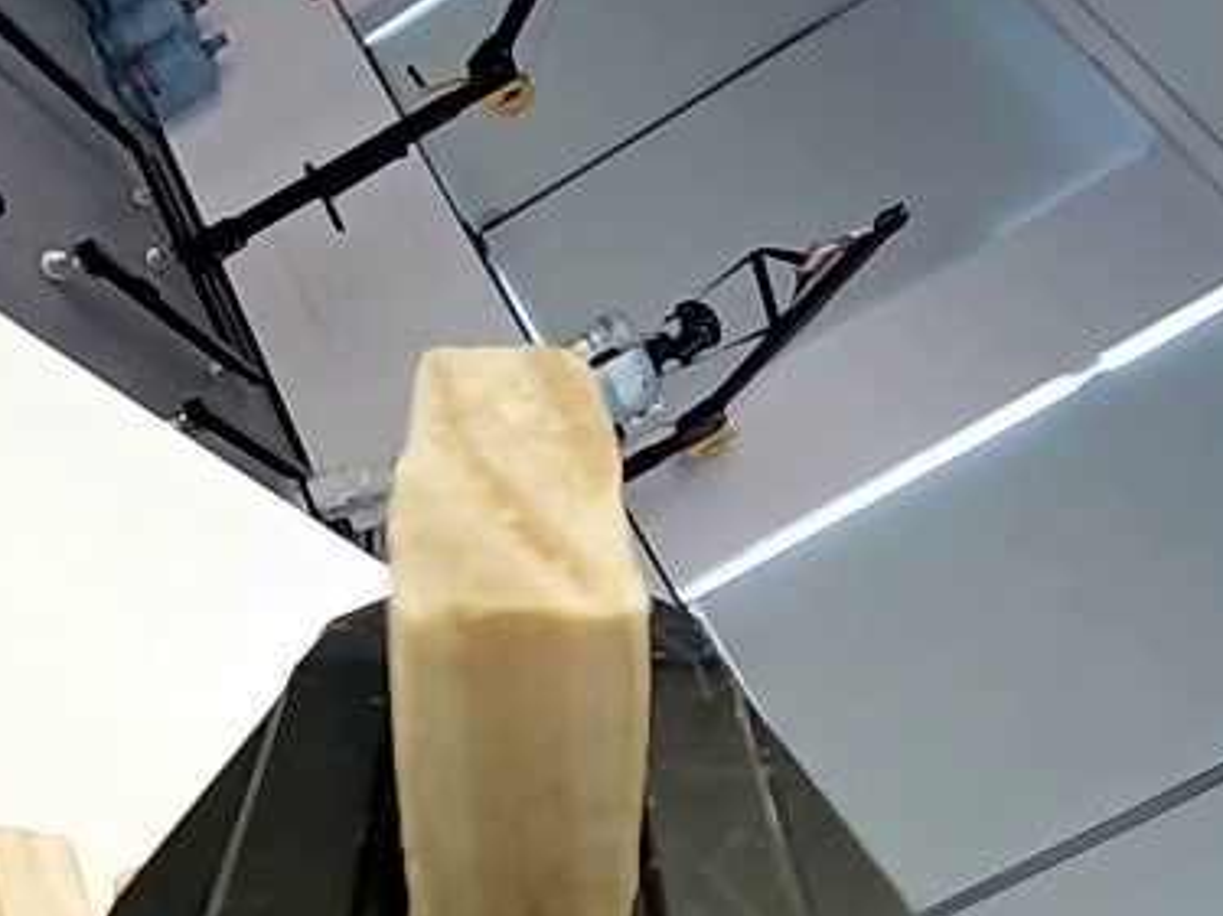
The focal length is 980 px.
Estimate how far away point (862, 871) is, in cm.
6.1
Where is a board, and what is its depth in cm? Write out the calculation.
Position in the image: (516, 588)
Edge pixels: (400, 795), (645, 791)
Span in pixels = √((645 − 400)² + (795 − 791)²) = 245 px
True span ≈ 1.5 cm
Distance = focal length × true span / span in pixels = 980 × 1.5 / 245 = 6.0 cm
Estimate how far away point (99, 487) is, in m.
0.485
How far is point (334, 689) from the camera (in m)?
0.074
